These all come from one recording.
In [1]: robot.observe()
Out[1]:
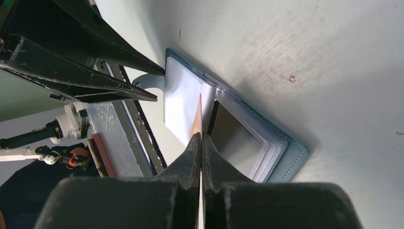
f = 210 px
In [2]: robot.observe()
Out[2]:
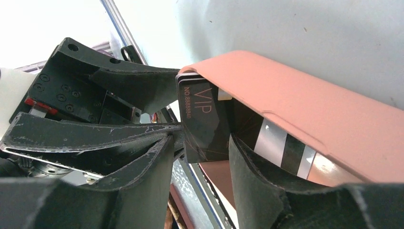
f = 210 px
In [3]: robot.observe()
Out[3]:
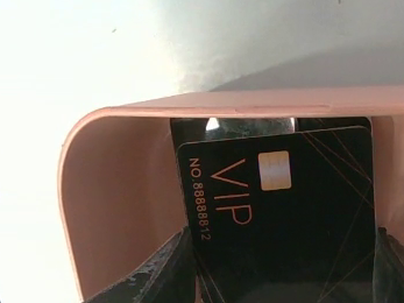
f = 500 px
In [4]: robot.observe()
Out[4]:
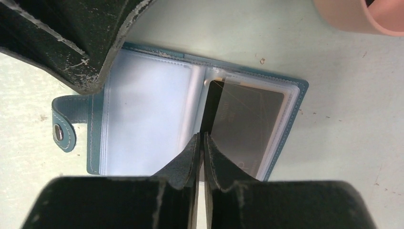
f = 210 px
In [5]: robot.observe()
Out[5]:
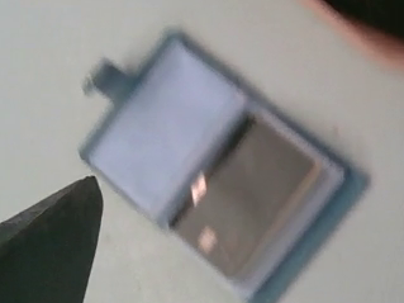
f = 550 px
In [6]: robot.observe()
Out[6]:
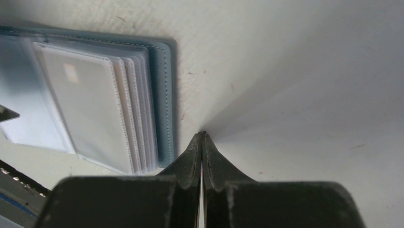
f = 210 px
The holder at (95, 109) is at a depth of 5.0 in.
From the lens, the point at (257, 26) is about 4.1 in away.
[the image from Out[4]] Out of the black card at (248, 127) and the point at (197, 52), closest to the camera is the point at (197, 52).
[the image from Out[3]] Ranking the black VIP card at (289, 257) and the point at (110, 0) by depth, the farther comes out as the point at (110, 0).
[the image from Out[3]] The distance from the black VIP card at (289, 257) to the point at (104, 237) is 3.0 in.
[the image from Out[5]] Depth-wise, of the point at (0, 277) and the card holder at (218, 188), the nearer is the point at (0, 277).
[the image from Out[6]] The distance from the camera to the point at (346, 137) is 5.1 in.
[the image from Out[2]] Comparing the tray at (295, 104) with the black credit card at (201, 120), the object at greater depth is the black credit card.
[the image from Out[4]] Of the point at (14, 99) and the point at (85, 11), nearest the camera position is the point at (85, 11).
